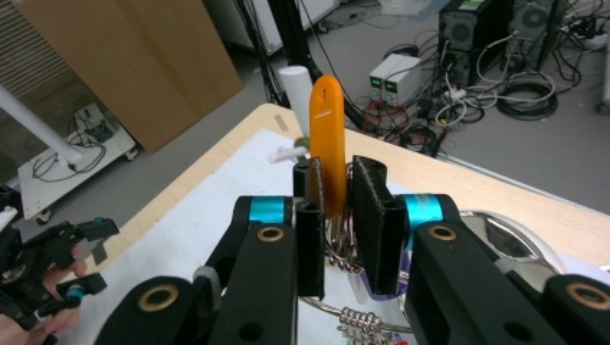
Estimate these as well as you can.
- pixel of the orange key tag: x=327, y=141
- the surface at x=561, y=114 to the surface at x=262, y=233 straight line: 1.59 m
